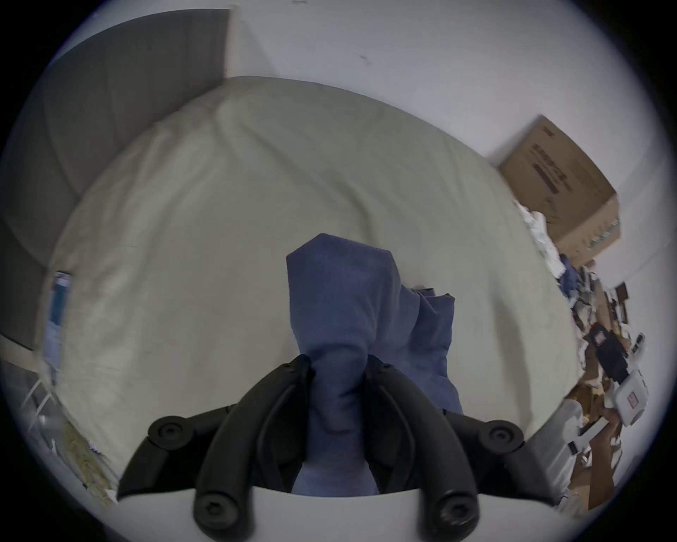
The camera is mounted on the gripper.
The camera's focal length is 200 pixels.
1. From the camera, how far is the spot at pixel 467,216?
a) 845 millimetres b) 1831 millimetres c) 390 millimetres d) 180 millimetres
c) 390 millimetres
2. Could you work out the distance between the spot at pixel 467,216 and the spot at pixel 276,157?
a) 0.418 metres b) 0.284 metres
a) 0.418 metres
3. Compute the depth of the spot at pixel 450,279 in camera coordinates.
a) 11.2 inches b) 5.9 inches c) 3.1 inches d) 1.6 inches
a) 11.2 inches
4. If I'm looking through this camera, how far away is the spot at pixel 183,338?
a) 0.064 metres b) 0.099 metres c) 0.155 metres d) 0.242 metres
c) 0.155 metres
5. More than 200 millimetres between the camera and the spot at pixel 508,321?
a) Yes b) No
a) Yes
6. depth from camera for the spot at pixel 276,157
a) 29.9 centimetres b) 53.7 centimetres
a) 29.9 centimetres
